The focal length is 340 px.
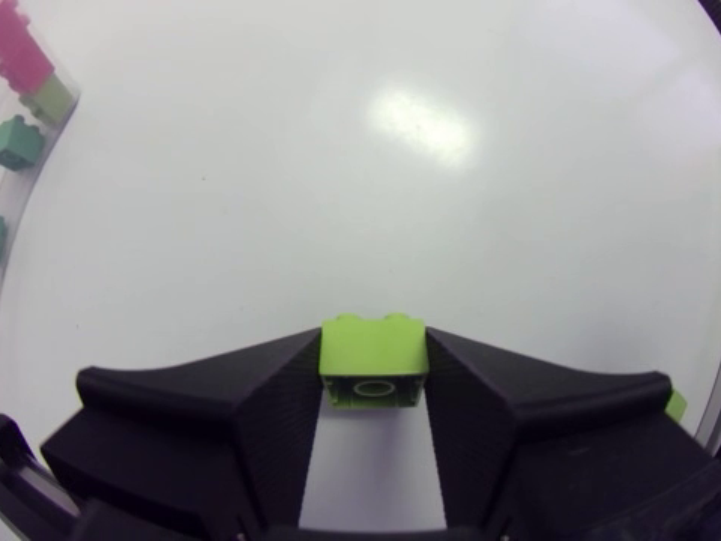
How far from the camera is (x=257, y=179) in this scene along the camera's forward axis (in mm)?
135

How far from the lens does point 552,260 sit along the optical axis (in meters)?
0.136

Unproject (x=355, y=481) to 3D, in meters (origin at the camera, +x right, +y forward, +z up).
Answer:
(-0.003, 0.124, -0.090)

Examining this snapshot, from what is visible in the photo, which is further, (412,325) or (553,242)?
(553,242)

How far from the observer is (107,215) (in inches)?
5.15

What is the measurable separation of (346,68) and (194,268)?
0.375 feet

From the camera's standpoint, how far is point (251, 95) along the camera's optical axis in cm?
13.8

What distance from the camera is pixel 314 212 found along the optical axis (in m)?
0.134

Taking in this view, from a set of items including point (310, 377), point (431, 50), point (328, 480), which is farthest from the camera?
point (431, 50)

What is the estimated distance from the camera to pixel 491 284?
13.4 cm

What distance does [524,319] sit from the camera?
0.437 ft

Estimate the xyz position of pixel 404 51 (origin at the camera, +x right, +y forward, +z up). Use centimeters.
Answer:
(2.1, 14.3, 10.8)

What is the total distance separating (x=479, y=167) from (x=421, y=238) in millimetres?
43

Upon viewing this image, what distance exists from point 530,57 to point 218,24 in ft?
0.588

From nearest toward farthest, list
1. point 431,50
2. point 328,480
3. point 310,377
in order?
point 310,377, point 328,480, point 431,50

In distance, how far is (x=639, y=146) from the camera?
145mm

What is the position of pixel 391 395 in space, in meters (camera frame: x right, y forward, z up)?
(0.010, 0.112, -0.044)

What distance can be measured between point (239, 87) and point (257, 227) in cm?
7.1

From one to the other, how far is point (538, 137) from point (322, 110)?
4.15 inches

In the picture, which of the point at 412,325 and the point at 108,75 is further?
the point at 108,75

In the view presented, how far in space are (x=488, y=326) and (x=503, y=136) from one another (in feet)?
0.289

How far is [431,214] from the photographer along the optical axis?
136 mm
